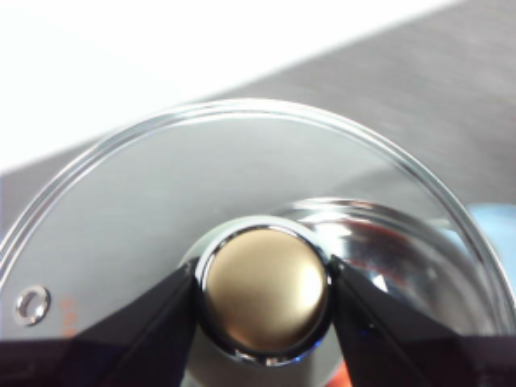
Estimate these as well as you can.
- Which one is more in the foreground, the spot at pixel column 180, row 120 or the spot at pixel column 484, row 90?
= spot at pixel column 180, row 120
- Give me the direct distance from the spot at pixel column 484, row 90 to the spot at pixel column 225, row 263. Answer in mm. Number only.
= 734
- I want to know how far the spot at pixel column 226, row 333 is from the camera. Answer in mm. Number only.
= 101
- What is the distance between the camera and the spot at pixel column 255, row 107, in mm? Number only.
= 252
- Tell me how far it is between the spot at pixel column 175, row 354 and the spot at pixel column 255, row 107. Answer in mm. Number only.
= 184
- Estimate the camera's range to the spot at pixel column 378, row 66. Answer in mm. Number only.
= 770
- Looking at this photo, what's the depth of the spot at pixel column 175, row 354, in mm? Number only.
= 100
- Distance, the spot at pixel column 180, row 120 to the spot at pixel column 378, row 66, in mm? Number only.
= 639
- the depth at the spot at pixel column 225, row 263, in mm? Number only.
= 110
